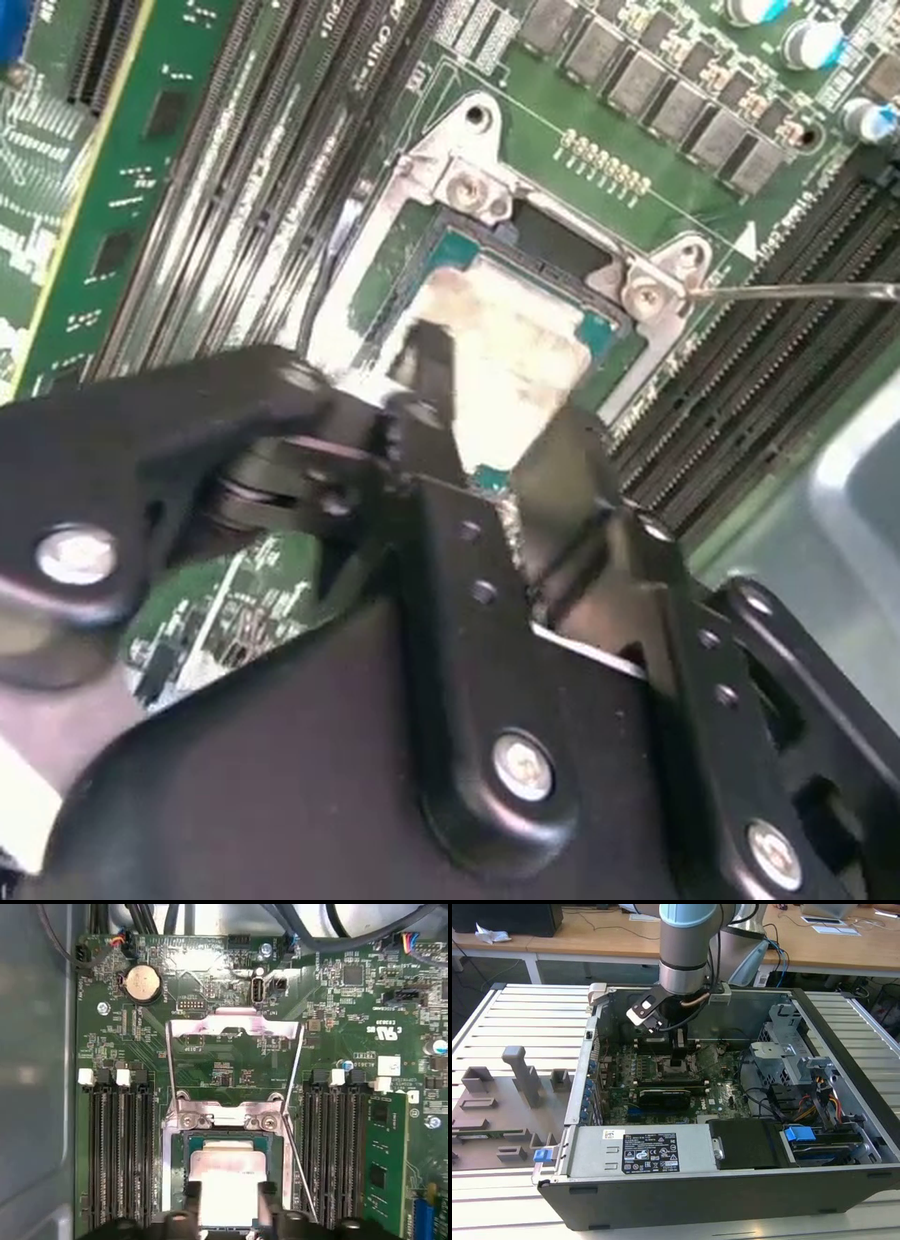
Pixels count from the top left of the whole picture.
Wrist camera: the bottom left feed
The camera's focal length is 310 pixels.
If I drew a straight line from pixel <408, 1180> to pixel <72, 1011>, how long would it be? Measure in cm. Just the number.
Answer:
22.2
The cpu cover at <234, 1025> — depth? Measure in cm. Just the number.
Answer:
17.9
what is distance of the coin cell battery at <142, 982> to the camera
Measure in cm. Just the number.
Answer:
17.7
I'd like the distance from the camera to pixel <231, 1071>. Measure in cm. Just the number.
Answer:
18.4
